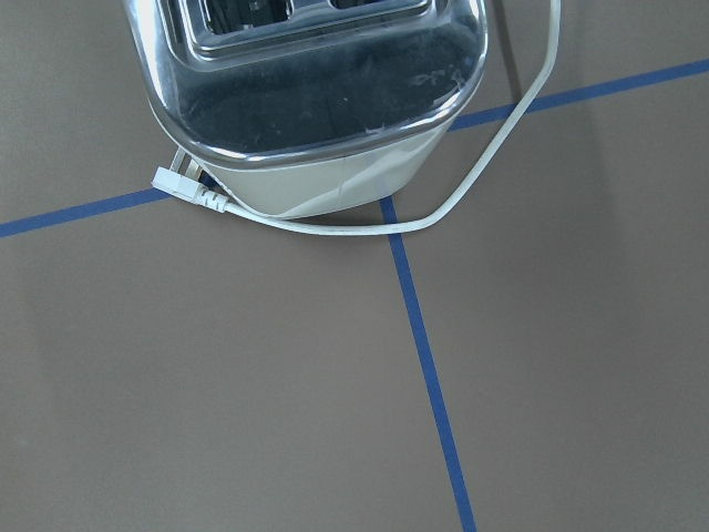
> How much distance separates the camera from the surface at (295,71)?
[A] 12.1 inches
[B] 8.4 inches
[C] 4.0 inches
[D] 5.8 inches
B
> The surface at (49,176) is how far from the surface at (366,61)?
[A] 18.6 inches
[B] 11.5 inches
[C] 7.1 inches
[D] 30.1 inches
B
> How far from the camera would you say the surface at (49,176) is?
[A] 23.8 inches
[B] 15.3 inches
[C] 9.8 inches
B
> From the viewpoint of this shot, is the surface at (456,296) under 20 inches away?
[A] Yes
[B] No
A
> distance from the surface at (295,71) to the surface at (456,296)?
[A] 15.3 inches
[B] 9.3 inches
B
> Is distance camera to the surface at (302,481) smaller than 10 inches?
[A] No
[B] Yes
A
